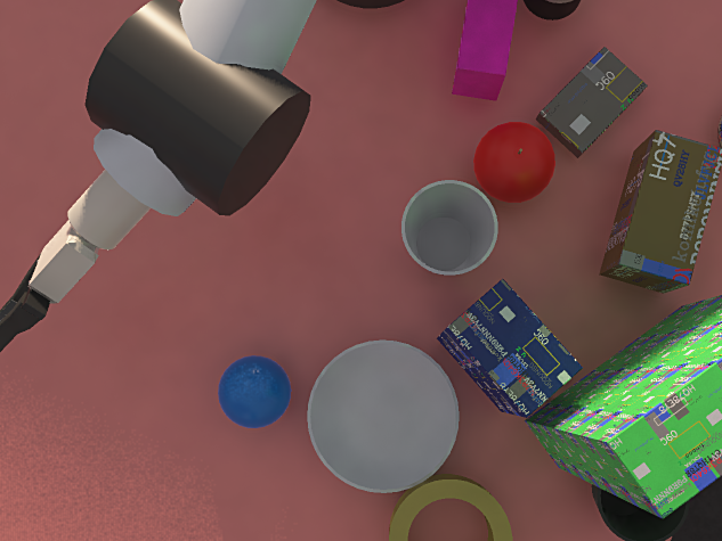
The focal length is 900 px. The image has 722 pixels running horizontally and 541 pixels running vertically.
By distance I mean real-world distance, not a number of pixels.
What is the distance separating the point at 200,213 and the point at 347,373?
0.213 metres

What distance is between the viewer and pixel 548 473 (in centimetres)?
84.3

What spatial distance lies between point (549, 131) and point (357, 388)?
312mm

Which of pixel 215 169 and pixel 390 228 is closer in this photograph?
pixel 215 169

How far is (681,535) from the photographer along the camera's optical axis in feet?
5.219

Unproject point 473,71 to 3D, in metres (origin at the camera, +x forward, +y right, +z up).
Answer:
(0.819, 0.102, 0.180)

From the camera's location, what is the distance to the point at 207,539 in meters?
0.846

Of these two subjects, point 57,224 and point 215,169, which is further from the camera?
point 57,224

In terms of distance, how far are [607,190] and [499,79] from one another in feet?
0.512

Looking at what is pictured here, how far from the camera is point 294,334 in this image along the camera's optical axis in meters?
0.868

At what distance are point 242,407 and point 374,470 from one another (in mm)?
140

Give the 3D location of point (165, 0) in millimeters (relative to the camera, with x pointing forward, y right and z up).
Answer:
(637, -136, 189)

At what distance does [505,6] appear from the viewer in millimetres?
824

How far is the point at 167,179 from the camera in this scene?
63.9cm

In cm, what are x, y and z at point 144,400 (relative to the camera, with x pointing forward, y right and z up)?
(86.5, -20.7, -12.4)

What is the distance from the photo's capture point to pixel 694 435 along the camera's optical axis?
0.521 metres

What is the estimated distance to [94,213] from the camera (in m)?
0.667

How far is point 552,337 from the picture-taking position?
69.3 cm

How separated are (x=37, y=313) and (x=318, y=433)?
11.20 inches

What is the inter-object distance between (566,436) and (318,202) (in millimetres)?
350
